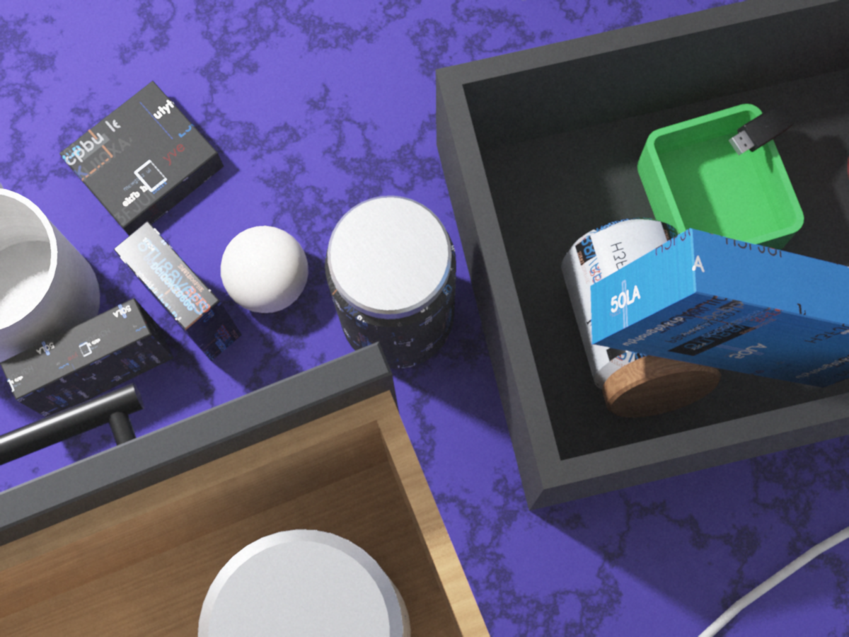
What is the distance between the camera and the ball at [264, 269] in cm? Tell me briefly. Roughly 80.8 cm from the viewpoint.
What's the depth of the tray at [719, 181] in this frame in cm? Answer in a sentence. Its depth is about 87.2 cm.
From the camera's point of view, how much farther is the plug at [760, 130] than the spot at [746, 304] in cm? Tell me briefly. Close to 16.6 cm.
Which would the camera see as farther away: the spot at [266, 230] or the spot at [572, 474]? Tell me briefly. The spot at [266, 230], I'd say.
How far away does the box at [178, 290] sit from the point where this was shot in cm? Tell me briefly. Somewhere near 77.0 cm.
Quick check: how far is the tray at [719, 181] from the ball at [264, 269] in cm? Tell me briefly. 31.6 cm or so.
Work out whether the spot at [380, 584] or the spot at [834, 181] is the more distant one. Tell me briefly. The spot at [834, 181], I'd say.
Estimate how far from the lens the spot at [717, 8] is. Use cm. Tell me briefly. Estimated at 77.8 cm.
